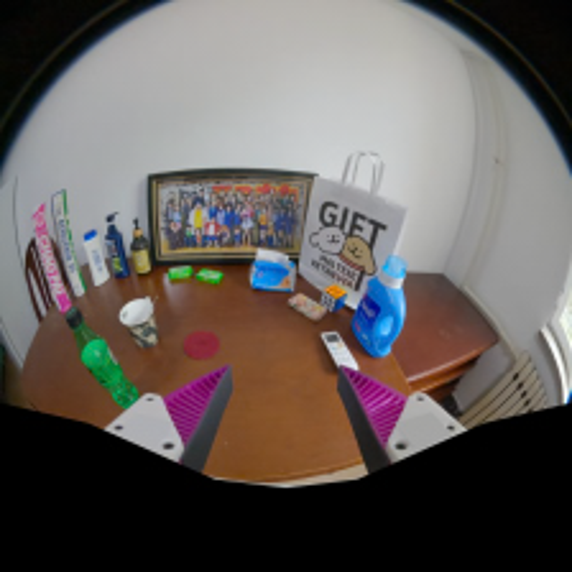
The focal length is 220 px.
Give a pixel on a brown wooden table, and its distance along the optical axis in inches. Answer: (269, 384), 17.4 inches
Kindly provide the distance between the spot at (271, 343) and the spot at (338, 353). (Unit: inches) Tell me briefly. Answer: distance from the spot at (271, 343) to the spot at (338, 353) is roughly 6.4 inches
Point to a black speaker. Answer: The camera can't see the black speaker from here.
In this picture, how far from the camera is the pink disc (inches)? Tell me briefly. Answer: The camera sees the pink disc at a depth of 20.0 inches.
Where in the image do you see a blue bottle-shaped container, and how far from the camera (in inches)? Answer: (381, 310), 19.1 inches
